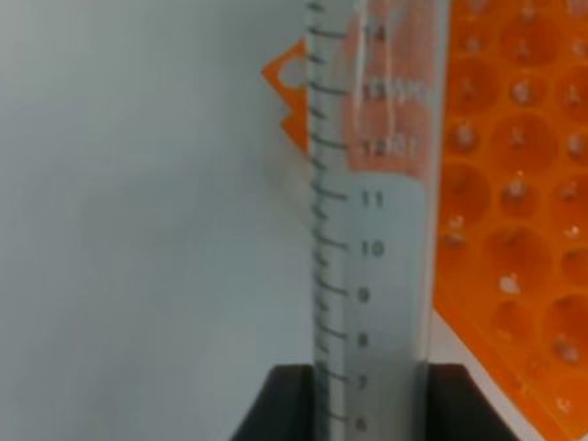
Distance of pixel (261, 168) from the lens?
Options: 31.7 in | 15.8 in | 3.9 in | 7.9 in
15.8 in
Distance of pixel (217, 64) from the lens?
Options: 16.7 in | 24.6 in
16.7 in
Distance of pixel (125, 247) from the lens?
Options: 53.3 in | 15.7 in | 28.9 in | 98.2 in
15.7 in
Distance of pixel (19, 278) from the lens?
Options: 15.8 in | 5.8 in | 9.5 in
15.8 in
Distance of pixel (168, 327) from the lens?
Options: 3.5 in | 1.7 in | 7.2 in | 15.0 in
15.0 in
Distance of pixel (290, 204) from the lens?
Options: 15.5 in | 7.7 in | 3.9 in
15.5 in
